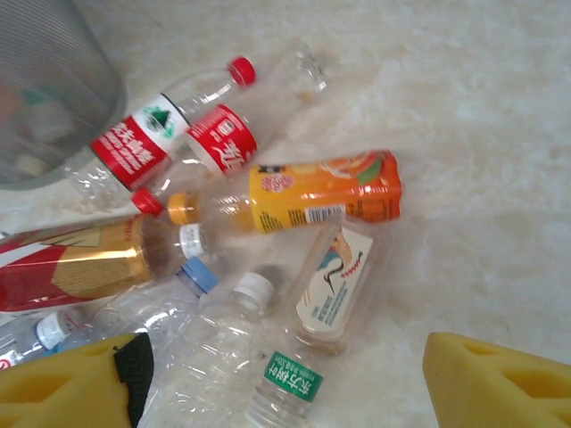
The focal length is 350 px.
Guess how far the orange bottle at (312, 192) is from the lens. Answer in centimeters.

In camera coordinates, the orange bottle at (312, 192) has a depth of 28.7 centimetres.

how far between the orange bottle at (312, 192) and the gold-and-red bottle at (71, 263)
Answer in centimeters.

The segment joining the orange bottle at (312, 192) and the gold-and-red bottle at (71, 263) has a length of 20.2 centimetres.

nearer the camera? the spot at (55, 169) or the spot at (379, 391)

Comparing the spot at (55, 169) and the spot at (379, 391), the smaller distance from the camera belongs to the spot at (379, 391).

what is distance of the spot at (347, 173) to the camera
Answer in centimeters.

The distance from the camera to the spot at (347, 173) comes out to 28.5 centimetres.

